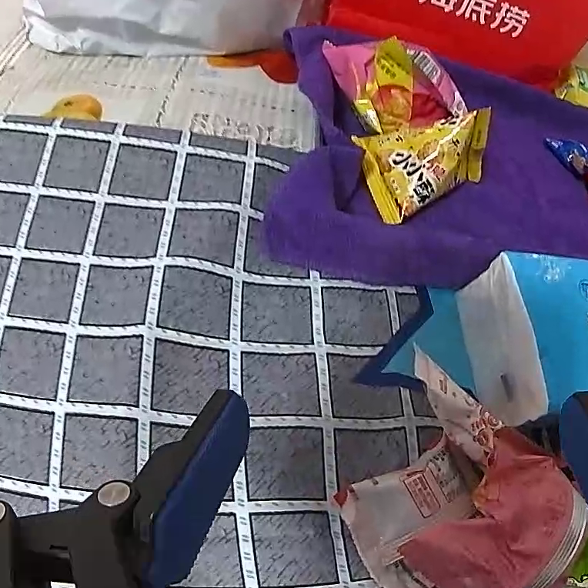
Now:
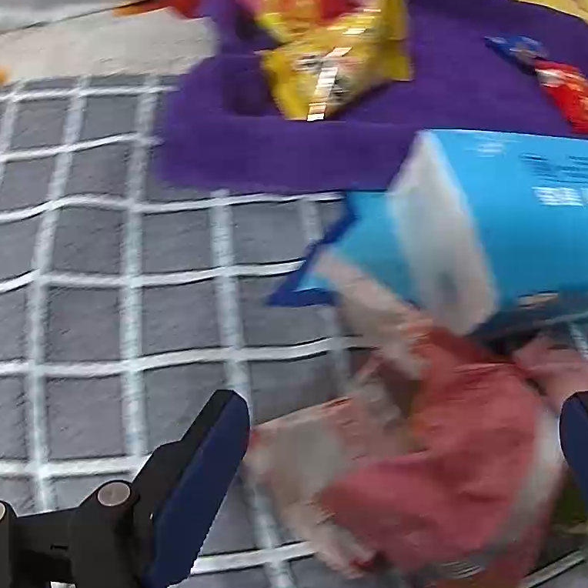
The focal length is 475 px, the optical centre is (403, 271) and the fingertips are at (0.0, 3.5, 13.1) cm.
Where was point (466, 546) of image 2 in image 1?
out of view
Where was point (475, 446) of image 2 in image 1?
[524, 516]
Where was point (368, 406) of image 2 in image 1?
[436, 477]
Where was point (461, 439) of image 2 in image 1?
[514, 511]
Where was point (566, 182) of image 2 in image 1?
out of view
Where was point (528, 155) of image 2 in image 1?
[582, 282]
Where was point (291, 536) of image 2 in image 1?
[363, 574]
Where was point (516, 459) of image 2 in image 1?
[553, 529]
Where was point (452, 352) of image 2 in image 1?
[510, 443]
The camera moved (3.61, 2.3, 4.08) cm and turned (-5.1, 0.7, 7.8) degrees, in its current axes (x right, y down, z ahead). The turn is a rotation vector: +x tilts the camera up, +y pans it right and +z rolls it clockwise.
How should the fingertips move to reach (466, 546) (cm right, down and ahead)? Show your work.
Same point in image 1: out of view, so can't triangulate
Depth by eye ≈ 12.0 cm
Right of the camera ≈ 1.8 cm
Down from the camera ≈ 8.0 cm
Offset = (right, down, depth) - fingertips = (1.8, 8.0, 12.0) - (0.0, 3.5, 13.1) = (1.8, 4.5, -1.1) cm
Would closing now pinch that exact spot? no
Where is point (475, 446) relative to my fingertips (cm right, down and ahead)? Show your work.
Same point in image 1: (524, 516)
Lens distortion: too large to triangulate
Depth by eye ≈ 13.3 cm
Right of the camera ≈ 2.1 cm
Down from the camera ≈ 5.2 cm
Offset = (right, down, depth) - fingertips = (2.1, 5.2, 13.3) - (0.0, 3.5, 13.1) = (2.1, 1.7, 0.2) cm
Would closing now pinch that exact spot? maybe
